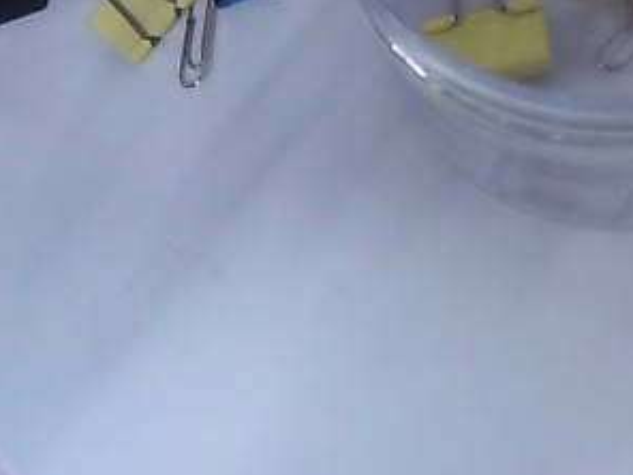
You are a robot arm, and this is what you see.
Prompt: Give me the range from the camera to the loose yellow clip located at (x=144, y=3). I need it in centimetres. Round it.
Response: It's roughly 24 centimetres from the lens.

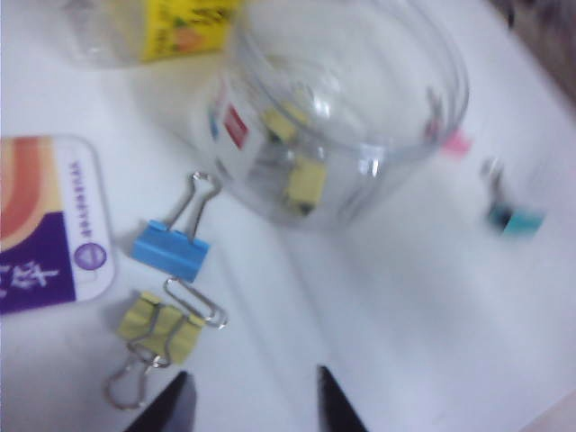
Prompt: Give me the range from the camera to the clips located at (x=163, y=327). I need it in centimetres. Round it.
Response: It's roughly 15 centimetres from the lens.

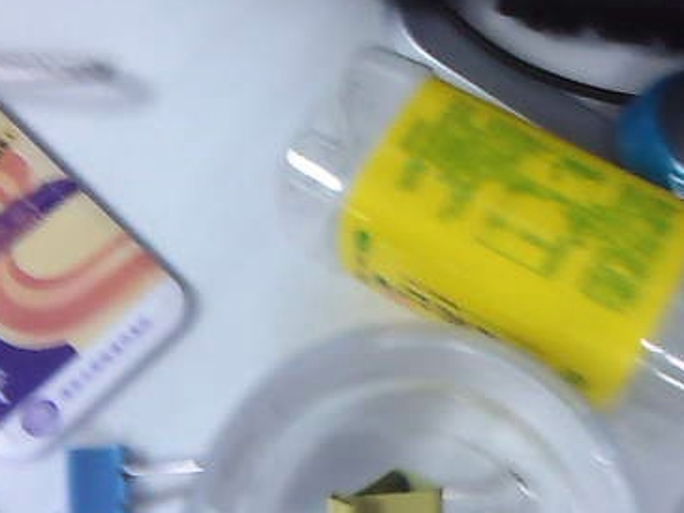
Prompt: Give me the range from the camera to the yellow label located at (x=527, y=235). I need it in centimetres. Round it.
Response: It's roughly 21 centimetres from the lens.

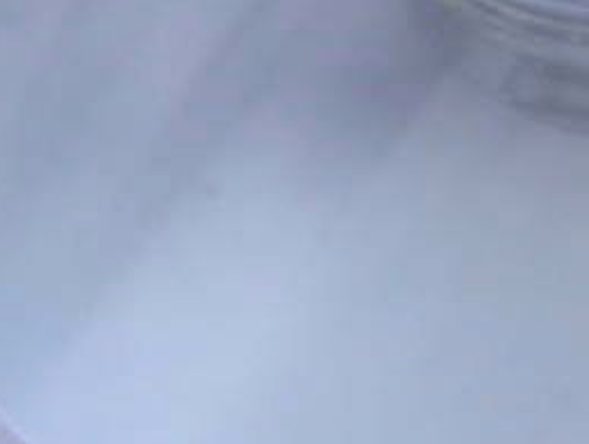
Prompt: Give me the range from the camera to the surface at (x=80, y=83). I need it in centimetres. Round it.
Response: It's roughly 23 centimetres from the lens.

